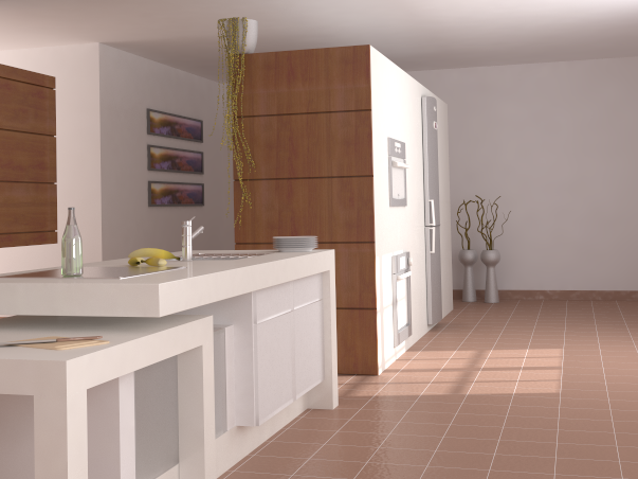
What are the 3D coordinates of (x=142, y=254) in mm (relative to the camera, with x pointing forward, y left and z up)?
(3690, 698, -61)

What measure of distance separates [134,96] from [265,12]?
2.21 m

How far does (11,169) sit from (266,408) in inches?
122

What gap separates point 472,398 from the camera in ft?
16.5

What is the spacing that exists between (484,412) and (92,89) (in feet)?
15.9

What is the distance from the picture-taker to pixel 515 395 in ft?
16.7

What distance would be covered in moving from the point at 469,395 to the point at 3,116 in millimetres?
3415

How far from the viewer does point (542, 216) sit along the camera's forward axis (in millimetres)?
10038

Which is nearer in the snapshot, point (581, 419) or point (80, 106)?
point (581, 419)

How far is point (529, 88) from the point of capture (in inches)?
394

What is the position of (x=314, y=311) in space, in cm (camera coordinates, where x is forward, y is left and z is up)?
(463, 2, -35)

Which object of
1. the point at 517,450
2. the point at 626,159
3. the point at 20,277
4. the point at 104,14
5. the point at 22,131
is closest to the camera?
the point at 20,277

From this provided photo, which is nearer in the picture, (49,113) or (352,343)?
(352,343)

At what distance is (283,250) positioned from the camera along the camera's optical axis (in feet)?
15.3

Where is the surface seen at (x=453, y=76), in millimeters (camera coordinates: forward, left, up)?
(10222, -1464, 1773)

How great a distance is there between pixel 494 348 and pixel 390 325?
1.00 metres

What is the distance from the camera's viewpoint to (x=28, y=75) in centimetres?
629

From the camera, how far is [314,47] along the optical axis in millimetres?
8584

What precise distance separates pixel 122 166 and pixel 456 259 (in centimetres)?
386

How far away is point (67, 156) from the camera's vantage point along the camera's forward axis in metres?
8.13

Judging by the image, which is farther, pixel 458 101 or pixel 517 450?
pixel 458 101

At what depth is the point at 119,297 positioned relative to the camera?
9.29 feet

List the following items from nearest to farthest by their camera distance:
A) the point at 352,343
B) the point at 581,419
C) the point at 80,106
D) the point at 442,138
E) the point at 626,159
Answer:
1. the point at 581,419
2. the point at 352,343
3. the point at 80,106
4. the point at 442,138
5. the point at 626,159
